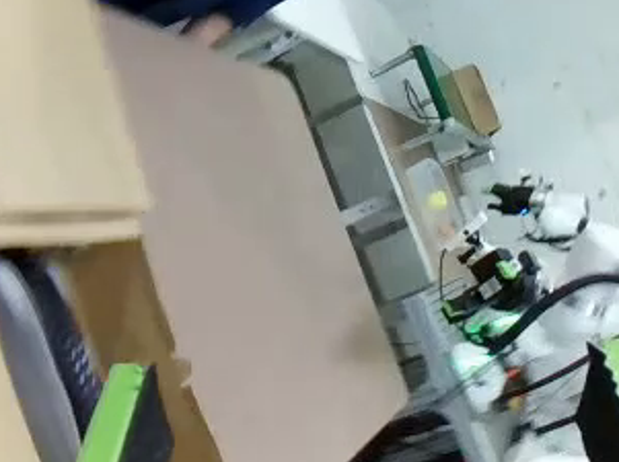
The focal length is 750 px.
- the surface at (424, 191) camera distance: 213 centimetres
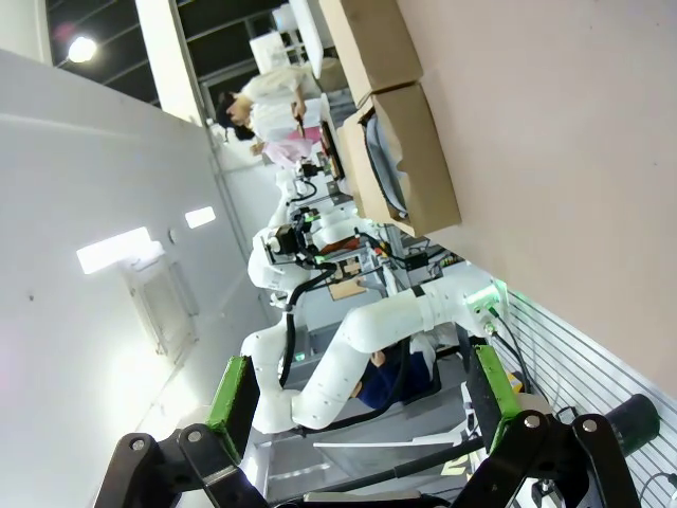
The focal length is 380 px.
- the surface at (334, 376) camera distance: 92 centimetres
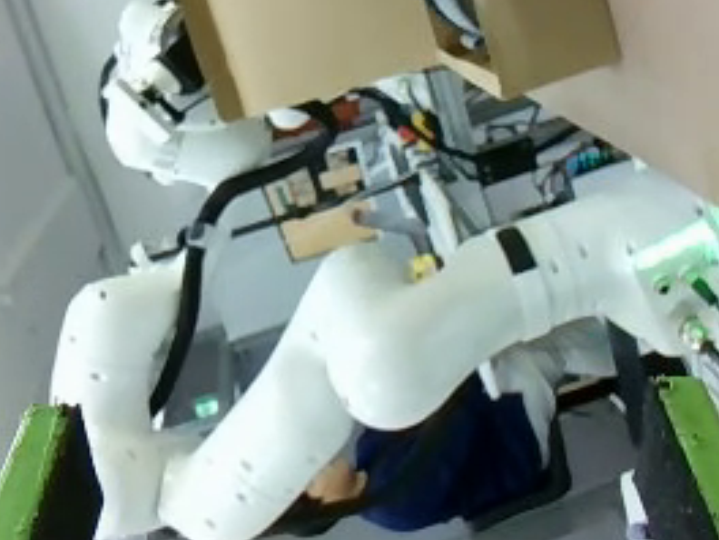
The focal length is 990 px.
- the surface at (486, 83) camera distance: 70 centimetres
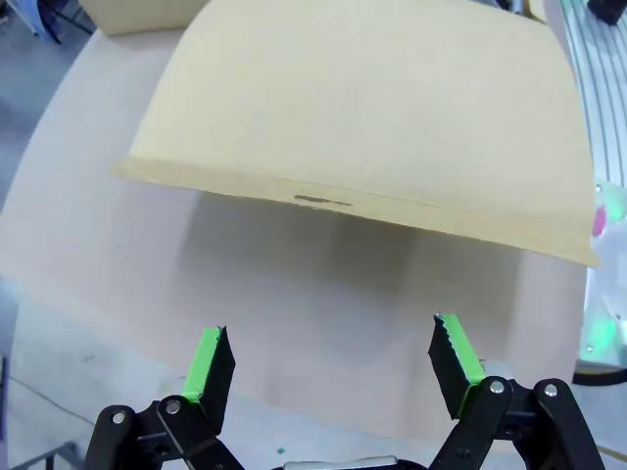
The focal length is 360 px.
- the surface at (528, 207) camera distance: 13 centimetres
